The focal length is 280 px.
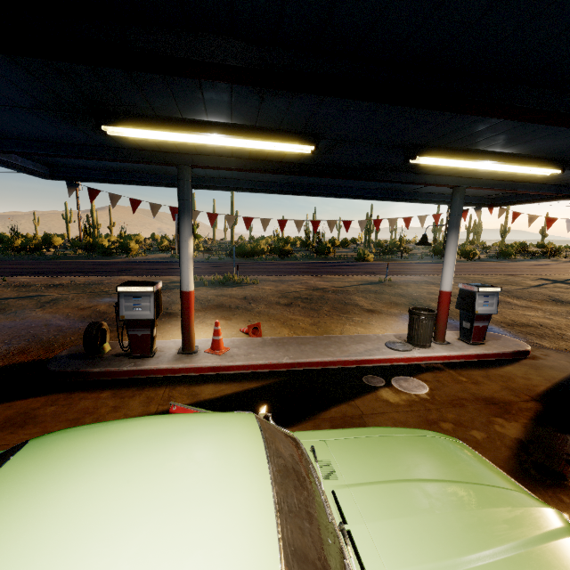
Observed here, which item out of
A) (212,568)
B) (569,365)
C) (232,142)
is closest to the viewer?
(212,568)

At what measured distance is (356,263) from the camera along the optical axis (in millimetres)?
26094

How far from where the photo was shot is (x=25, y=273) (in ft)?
51.4

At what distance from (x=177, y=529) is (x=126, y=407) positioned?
3960 mm

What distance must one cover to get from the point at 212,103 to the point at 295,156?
7.73 ft

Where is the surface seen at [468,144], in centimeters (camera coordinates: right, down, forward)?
(287, -219, 445)

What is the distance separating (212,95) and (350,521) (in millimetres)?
4050

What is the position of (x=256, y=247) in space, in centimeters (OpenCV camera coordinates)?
(-281, -368, 2767)

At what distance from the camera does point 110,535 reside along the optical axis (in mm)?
1241

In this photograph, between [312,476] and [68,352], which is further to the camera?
[68,352]

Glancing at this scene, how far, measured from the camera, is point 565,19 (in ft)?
6.31

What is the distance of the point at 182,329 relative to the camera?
6.16 meters

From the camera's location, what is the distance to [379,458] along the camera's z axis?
2.39 m

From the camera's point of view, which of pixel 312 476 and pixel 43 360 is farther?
pixel 43 360

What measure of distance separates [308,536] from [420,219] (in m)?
9.31

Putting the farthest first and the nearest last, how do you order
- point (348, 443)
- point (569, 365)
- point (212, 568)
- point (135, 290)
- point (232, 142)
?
point (569, 365) > point (135, 290) > point (232, 142) > point (348, 443) > point (212, 568)

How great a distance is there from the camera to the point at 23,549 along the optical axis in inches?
46.6

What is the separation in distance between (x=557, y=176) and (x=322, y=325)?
6641 mm

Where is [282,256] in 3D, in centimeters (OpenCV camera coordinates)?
(-24, -305, 3103)

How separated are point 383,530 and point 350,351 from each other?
497 centimetres

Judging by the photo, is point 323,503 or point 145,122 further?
point 145,122

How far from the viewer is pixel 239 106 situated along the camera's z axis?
341cm

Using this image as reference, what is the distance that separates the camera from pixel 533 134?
3.96 meters
